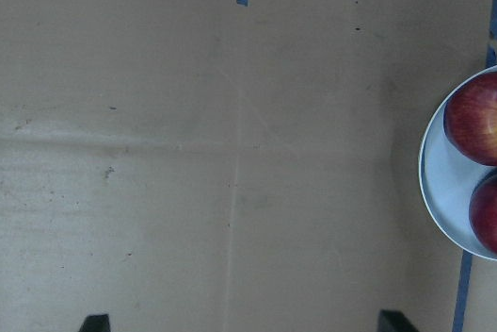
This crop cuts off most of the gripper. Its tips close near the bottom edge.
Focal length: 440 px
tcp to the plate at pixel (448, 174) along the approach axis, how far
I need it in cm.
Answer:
~24.6cm
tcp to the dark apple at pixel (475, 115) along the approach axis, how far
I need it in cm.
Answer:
~19.3cm
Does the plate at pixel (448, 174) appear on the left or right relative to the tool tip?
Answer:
right
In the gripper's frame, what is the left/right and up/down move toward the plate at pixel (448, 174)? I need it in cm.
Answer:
right 20.6cm, then up 2.5cm
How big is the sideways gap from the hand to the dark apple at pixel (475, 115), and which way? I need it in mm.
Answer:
right 196mm
